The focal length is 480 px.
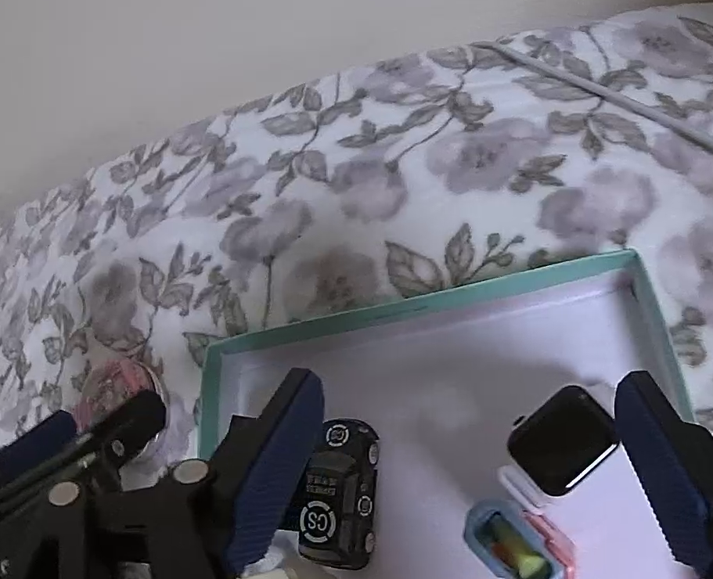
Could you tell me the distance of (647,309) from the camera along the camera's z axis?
18.9cm

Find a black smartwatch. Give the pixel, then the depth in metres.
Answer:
(563, 438), 0.153 metres

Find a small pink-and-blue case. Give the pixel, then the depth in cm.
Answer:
[520, 552], 12.5 cm

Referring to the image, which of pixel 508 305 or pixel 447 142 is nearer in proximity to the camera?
pixel 508 305

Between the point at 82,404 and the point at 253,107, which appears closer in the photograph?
the point at 82,404

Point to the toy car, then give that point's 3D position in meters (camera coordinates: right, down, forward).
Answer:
[340, 493], at (-0.011, 0.090, 0.201)

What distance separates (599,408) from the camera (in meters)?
0.153

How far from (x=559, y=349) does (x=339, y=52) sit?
31.0 cm

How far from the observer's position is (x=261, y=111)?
0.405 meters

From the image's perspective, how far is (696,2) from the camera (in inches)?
10.58

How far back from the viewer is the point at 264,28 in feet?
1.211

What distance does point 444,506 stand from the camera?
204 millimetres

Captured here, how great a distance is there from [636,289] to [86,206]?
0.522 m

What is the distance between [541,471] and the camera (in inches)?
6.00

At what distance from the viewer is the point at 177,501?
77 mm

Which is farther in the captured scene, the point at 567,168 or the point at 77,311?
the point at 77,311

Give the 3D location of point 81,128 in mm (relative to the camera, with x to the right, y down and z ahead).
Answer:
(-331, -172, 476)

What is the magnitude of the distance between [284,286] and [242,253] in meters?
0.050

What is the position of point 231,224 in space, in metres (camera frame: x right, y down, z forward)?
(-0.094, -0.046, 0.348)

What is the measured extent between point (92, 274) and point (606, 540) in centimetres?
43.1
